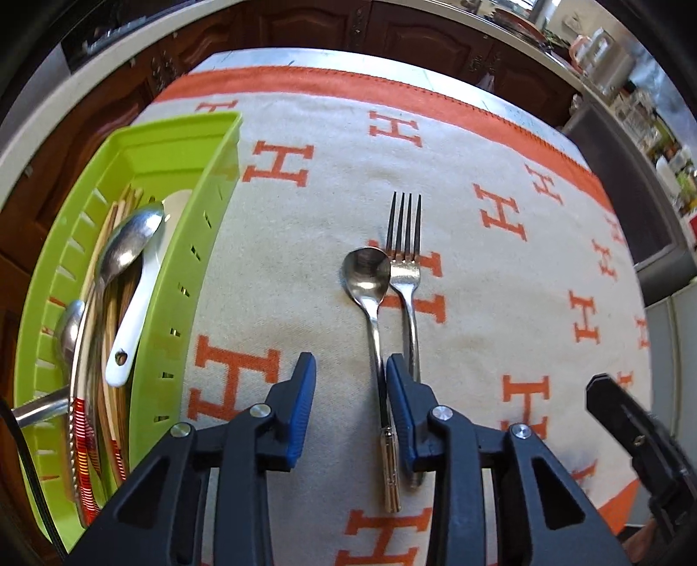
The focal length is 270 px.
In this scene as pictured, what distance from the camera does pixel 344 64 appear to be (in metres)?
0.256

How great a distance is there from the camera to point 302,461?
4.44 inches

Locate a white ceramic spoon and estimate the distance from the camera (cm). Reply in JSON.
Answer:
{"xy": [144, 296], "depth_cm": 10.6}

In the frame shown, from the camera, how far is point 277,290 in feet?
0.464

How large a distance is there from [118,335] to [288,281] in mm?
94

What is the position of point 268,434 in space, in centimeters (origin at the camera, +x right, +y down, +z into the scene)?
(-2.5, 4.4, 7.4)

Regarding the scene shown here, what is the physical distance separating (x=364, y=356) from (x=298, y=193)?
110 millimetres

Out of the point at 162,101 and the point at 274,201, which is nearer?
the point at 274,201

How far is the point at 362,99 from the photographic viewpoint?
0.714 ft

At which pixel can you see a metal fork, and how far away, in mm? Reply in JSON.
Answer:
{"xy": [406, 261], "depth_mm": 154}

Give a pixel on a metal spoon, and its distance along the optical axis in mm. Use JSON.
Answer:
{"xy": [368, 282], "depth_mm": 143}

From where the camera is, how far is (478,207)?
0.183 meters

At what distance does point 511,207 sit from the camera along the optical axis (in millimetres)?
191

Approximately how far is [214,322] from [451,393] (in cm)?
13.5

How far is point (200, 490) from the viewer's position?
5.8 centimetres

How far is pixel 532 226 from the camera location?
188 mm

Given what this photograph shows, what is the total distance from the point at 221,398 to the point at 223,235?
94 mm

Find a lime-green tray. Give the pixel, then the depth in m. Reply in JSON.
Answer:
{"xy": [191, 244], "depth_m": 0.112}

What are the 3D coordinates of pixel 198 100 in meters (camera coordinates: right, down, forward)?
(-0.159, -0.209, 0.198)

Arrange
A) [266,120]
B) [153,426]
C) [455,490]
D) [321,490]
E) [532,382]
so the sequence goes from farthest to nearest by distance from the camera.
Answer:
[266,120]
[532,382]
[321,490]
[153,426]
[455,490]

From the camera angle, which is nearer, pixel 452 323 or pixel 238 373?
pixel 238 373
